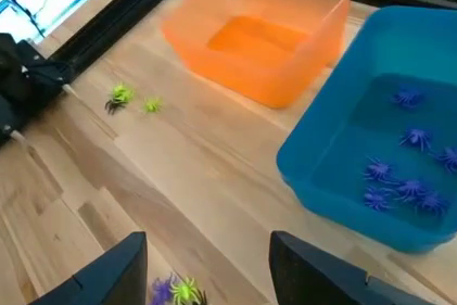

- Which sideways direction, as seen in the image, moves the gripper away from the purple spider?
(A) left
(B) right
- (A)
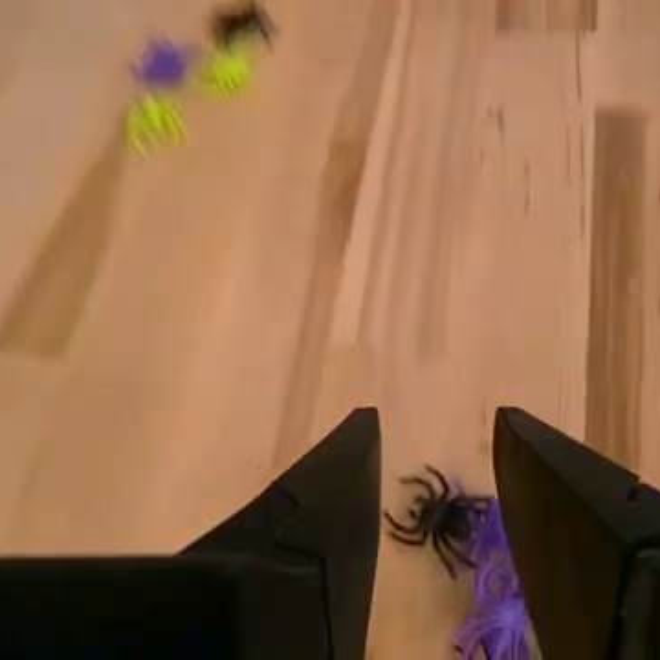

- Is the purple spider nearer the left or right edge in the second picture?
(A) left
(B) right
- (A)
